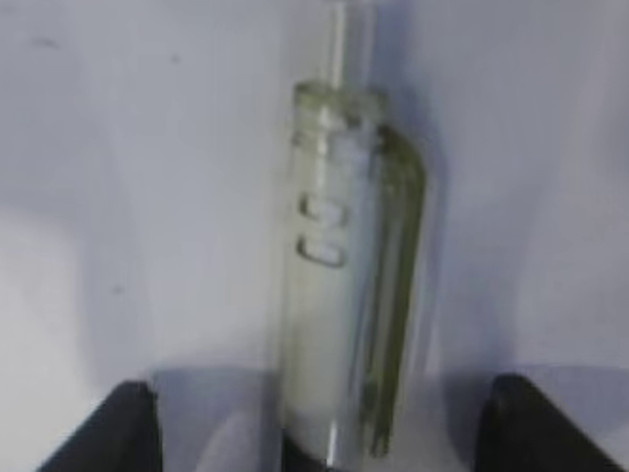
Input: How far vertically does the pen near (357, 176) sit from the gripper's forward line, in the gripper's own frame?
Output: 3 centimetres up.
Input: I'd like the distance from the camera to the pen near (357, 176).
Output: 10 centimetres.
